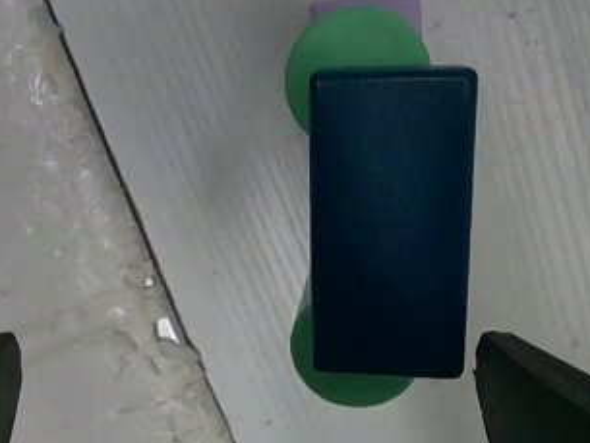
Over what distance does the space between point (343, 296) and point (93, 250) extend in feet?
0.429

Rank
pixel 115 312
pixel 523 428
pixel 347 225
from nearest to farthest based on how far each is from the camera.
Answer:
pixel 523 428, pixel 347 225, pixel 115 312

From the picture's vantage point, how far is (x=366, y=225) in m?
0.143

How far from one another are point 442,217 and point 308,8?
11.4 cm

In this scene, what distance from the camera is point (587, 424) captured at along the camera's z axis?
0.100 metres

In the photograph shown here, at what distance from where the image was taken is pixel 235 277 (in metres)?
0.256

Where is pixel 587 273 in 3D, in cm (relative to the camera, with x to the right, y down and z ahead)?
(9.3, 1.7, 24.6)

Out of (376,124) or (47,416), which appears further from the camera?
(47,416)

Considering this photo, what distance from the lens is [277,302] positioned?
256 millimetres

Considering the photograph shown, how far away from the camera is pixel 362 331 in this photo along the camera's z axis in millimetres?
148

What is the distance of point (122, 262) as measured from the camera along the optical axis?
9.98 inches

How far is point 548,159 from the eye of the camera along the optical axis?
23.9 cm

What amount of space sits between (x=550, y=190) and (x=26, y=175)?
0.552 ft

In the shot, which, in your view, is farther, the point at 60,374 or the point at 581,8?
the point at 60,374

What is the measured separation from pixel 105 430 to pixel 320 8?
0.531 ft

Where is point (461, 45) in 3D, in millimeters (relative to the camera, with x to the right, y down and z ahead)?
(50, -53, 232)

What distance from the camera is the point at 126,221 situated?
251 millimetres
